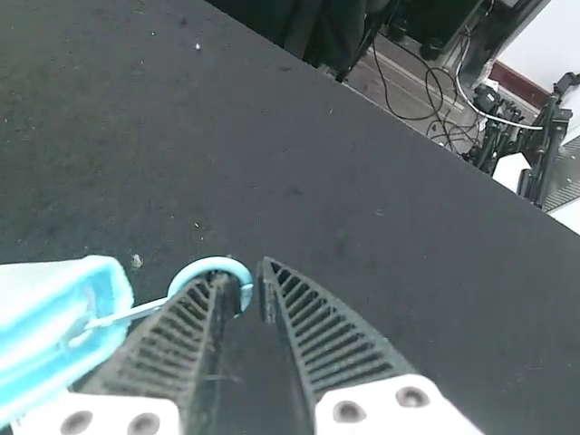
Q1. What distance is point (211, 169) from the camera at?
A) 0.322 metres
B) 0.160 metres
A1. A

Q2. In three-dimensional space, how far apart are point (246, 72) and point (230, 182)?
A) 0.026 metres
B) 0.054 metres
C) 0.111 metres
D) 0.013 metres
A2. C

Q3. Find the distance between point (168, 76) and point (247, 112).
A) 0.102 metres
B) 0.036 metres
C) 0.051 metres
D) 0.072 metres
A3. D

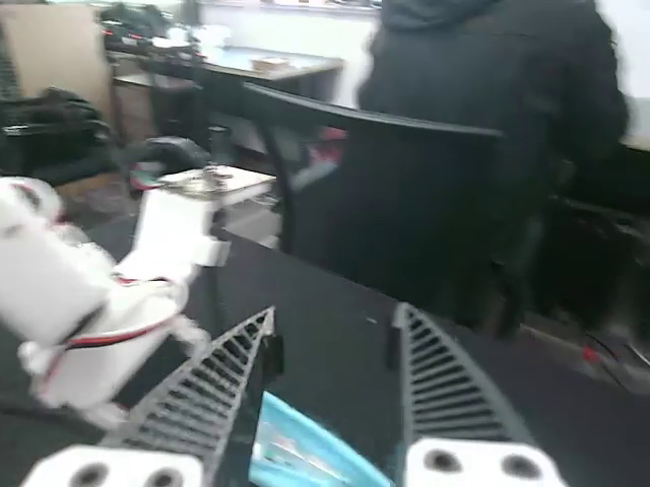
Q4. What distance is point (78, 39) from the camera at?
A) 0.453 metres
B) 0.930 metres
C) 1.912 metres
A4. C

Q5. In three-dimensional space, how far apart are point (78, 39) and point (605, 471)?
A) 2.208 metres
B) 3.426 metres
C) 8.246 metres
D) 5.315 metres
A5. A

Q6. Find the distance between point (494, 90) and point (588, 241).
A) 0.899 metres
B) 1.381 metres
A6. A

